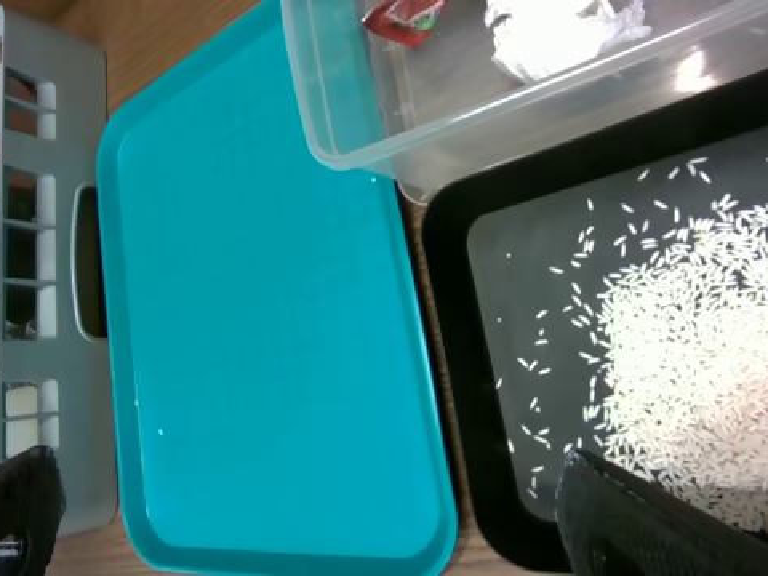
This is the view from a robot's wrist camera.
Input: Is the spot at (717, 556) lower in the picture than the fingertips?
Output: yes
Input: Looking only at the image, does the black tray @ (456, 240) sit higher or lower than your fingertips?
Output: higher
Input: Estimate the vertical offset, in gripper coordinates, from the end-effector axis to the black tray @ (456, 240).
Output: down by 2.7 cm
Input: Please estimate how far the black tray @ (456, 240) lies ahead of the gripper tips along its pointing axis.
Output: 20.6 cm
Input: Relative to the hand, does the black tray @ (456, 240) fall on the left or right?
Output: right
